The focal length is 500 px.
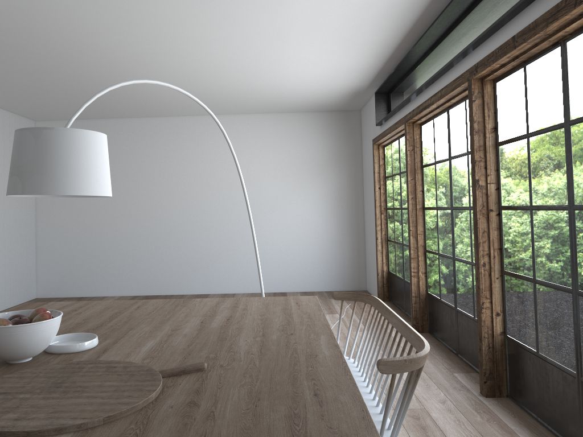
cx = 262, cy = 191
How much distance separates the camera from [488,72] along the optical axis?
10.9 ft

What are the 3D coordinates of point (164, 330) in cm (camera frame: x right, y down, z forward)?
(-46, 65, 236)

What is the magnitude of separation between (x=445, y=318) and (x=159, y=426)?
152 inches

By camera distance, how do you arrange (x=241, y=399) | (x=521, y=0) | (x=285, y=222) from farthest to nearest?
(x=285, y=222) > (x=521, y=0) > (x=241, y=399)

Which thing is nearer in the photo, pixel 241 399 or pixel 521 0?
pixel 241 399

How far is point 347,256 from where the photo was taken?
7909 mm

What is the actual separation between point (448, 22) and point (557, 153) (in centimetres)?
178

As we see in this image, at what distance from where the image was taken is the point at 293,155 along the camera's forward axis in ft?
26.2

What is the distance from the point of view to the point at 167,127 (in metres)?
8.06

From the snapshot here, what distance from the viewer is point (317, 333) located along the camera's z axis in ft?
7.33

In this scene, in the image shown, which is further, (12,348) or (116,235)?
(116,235)

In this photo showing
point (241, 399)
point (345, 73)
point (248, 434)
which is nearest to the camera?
point (248, 434)

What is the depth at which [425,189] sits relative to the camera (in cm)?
514

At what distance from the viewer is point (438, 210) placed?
4.72m

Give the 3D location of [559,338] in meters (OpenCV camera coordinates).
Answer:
(1.62, 0.80, 2.73)

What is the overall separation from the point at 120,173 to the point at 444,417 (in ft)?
20.5

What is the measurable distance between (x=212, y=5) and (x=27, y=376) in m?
2.93

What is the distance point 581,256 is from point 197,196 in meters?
6.10

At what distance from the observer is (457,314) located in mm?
4293

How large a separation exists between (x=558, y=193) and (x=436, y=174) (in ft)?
6.72

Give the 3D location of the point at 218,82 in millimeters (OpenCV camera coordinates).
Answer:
(-534, -1307, 6040)

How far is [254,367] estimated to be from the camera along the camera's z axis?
1.77 metres

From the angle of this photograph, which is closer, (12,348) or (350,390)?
(350,390)
